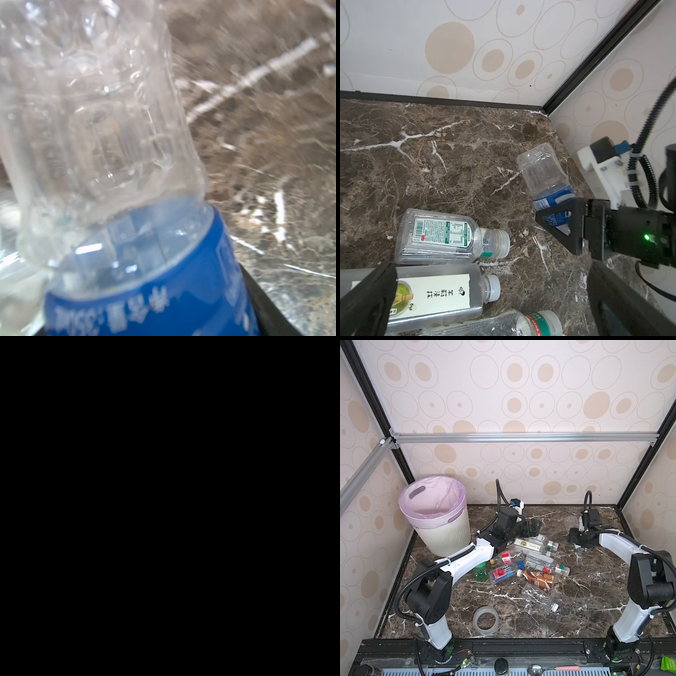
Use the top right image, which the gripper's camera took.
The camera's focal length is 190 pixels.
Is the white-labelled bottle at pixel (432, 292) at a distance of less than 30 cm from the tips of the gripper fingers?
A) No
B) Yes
B
